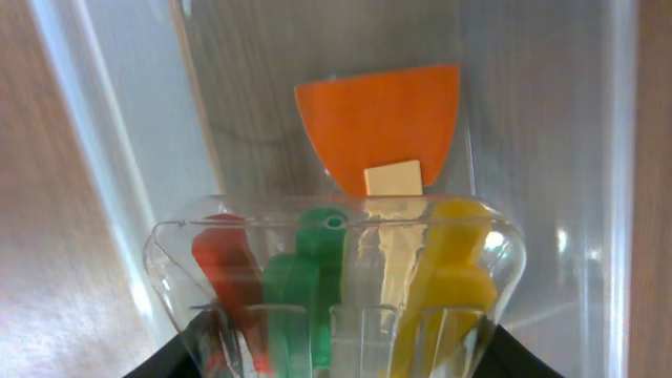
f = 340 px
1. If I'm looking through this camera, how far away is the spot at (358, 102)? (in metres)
Approximately 0.20 metres
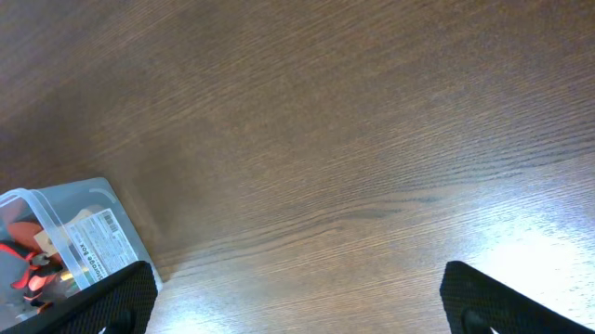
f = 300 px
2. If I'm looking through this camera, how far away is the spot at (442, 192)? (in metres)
Approximately 0.29 metres
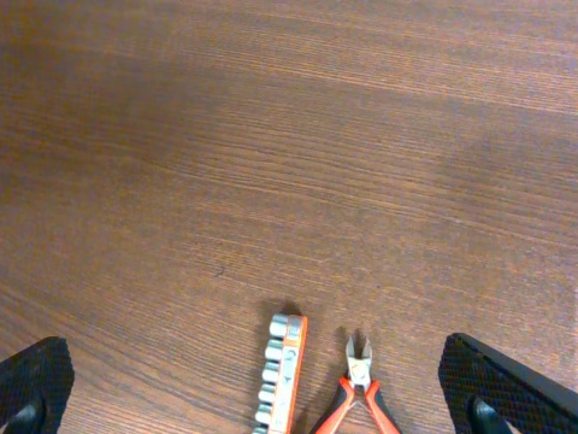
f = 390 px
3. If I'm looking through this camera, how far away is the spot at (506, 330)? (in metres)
Approximately 0.26 metres
